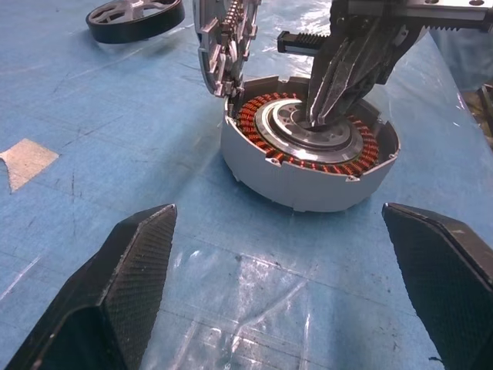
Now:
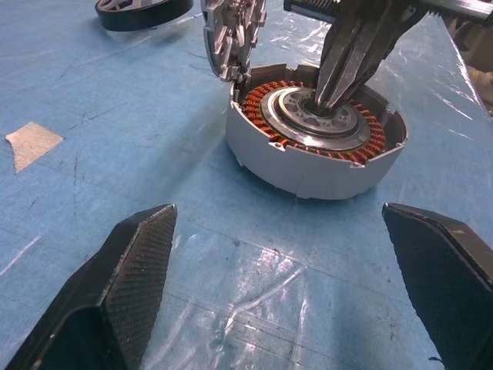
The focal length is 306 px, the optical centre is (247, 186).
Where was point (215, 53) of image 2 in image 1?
[210, 72]
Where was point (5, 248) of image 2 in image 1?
[3, 272]
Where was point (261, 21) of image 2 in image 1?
[252, 34]
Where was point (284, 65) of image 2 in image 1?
[276, 78]
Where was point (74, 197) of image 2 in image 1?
[72, 216]
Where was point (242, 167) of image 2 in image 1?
[239, 182]
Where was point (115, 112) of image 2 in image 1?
[110, 127]
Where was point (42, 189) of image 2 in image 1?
[40, 208]
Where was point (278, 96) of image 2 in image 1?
[272, 109]
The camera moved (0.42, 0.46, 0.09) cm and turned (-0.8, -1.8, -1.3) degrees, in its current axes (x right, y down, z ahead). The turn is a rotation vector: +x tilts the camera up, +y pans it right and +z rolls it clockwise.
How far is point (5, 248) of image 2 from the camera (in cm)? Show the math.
Same point in image 1: (3, 272)
Lens distortion: too large to triangulate
Depth by eye ≈ 11.4 cm
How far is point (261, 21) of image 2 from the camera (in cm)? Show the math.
Same point in image 1: (252, 34)
Lens distortion: small
With the camera's turn undone = (252, 34) rotated by (0.8, 1.8, 1.3) degrees = (265, 29)
Parallax in y = 29 - 21 = 8 px, too small to triangulate
Depth by eye ≈ 17.6 cm
